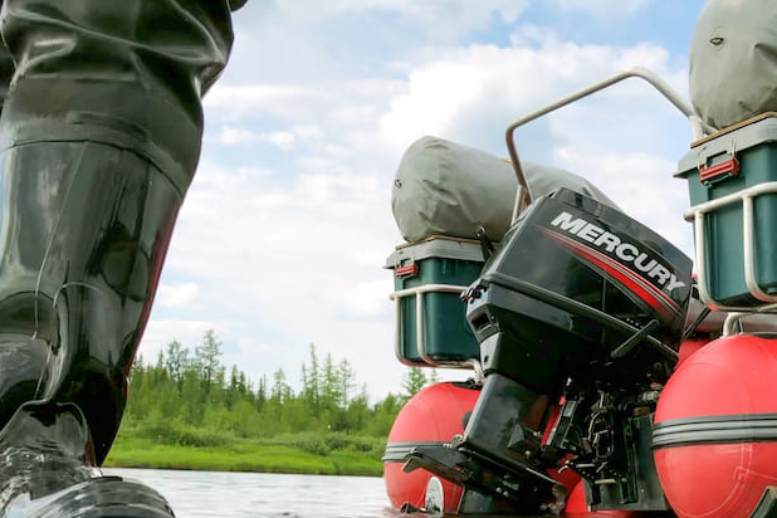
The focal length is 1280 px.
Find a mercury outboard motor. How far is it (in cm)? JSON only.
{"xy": [570, 357], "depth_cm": 271.6}
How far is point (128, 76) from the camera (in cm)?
132.4
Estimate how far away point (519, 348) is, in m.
2.688
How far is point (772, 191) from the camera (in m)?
2.402
